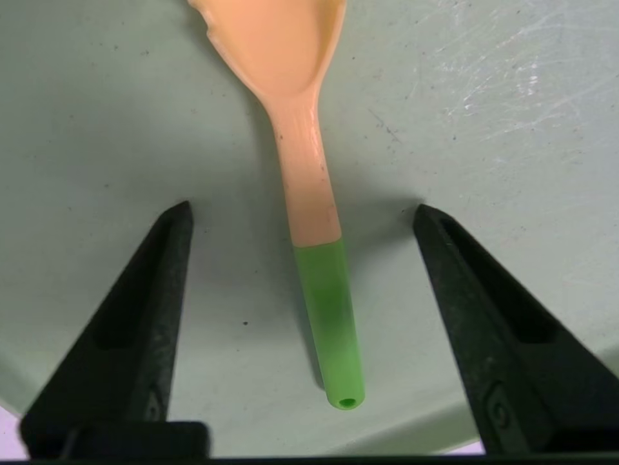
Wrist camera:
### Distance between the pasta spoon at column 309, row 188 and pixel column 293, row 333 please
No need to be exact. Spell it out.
six centimetres

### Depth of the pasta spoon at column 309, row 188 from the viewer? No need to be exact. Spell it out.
eleven centimetres

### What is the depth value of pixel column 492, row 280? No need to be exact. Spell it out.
ten centimetres

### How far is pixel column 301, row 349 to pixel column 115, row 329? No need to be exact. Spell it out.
nine centimetres

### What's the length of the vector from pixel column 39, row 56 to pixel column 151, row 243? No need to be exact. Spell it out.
six centimetres

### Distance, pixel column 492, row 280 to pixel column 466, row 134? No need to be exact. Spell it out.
four centimetres

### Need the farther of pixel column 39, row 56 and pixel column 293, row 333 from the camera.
pixel column 293, row 333

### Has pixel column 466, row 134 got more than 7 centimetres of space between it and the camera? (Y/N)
Y

